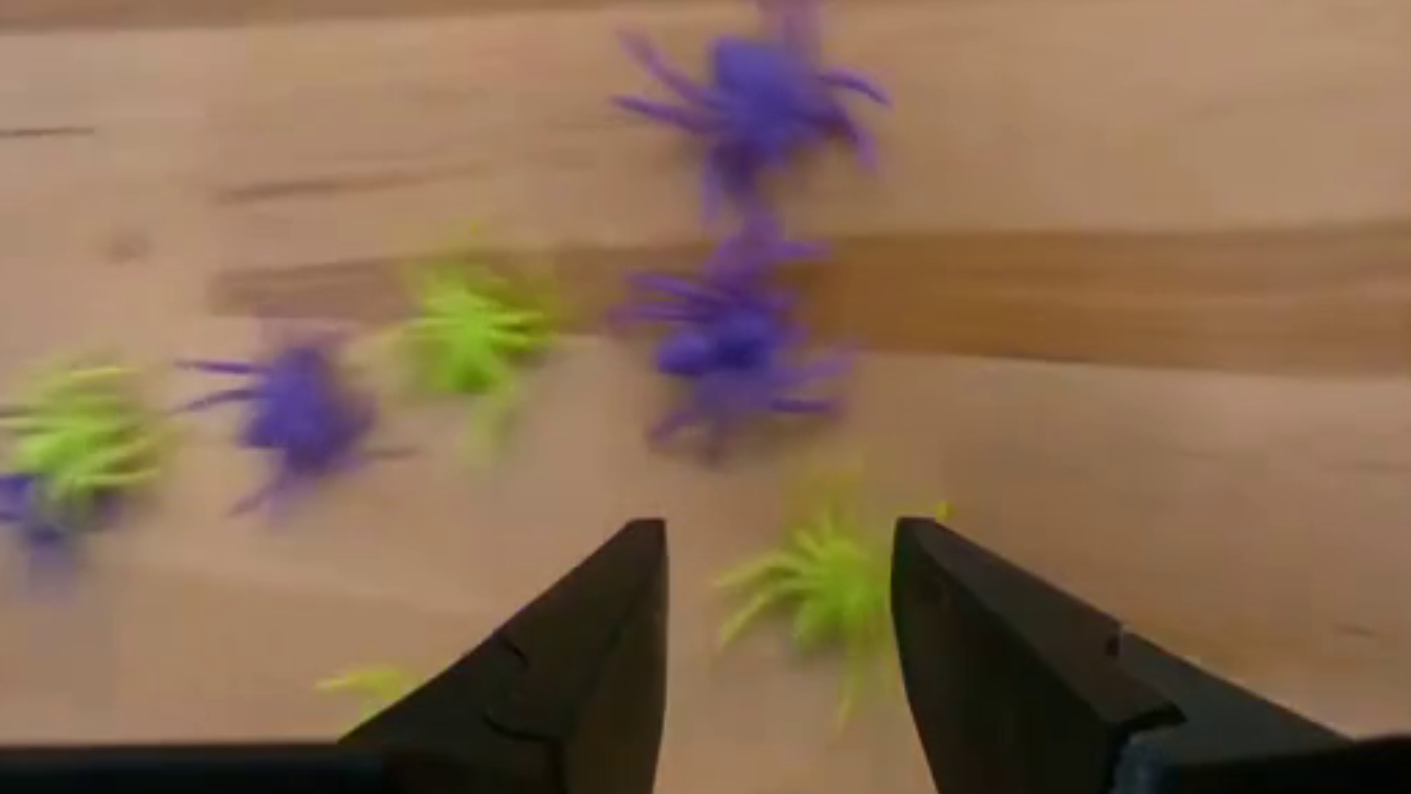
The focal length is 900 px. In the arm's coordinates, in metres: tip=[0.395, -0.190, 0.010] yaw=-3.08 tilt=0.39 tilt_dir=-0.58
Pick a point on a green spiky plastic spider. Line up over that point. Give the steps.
Green spiky plastic spider: pixel (823, 576)
Where the gripper would land: (817, 525)
Error right in the image ≈ 0.002 m
Error up in the image ≈ -0.007 m
Image right, in the arm's axes = (cos(yaw), sin(yaw)) = (cos(-3.08), sin(-3.08)) = (-0.998, -0.062)
Image up, in the arm's axes = (-sin(yaw), cos(yaw)) = (0.062, -0.998)
Move = error right · image right + error up · image up = 0.002 · (-0.998, -0.062) + (-0.007) · (0.062, -0.998) = (-0.002, 0.007) m
New position = tip + move = (0.395, -0.190) + (-0.002, 0.007) = (0.393, -0.183) m
Length of the move = √((-0.002)² + 0.007²) = 0.007 m
Already lined up (within 0.02 m)? 0.007 < 0.02, so yes
